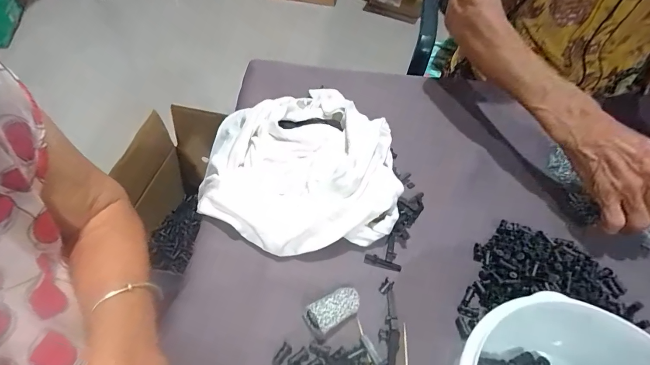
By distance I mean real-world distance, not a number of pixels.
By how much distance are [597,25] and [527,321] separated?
1.442ft

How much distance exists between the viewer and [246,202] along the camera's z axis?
332 mm

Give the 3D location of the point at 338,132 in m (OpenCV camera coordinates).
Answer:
(0.015, -0.058, 0.391)

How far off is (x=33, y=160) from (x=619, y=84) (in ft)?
2.342

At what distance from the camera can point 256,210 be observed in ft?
1.073

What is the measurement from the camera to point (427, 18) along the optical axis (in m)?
0.839

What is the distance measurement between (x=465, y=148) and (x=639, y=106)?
1.149 ft

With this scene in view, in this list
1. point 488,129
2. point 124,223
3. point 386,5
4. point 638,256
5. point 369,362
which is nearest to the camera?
point 369,362

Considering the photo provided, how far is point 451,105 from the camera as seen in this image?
0.497m

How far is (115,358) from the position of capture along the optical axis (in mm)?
216

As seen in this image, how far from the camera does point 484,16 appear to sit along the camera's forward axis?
392 mm

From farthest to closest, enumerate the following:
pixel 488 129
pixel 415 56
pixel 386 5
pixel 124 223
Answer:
pixel 386 5, pixel 415 56, pixel 488 129, pixel 124 223

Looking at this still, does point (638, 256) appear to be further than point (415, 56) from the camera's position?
No

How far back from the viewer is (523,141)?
0.462m

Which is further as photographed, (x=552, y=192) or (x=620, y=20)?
(x=620, y=20)

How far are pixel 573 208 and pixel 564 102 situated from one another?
117mm

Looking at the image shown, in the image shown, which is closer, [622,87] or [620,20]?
[620,20]

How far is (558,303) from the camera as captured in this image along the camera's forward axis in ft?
0.765

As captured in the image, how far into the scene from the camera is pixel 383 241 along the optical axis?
33.6cm

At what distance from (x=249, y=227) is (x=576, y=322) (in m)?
0.265

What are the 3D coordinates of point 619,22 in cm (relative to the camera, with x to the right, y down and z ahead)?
(40.2, -21.8, 46.7)

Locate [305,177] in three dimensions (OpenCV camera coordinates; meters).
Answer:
(-0.020, -0.006, 0.355)

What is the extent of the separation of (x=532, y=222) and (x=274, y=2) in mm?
2358
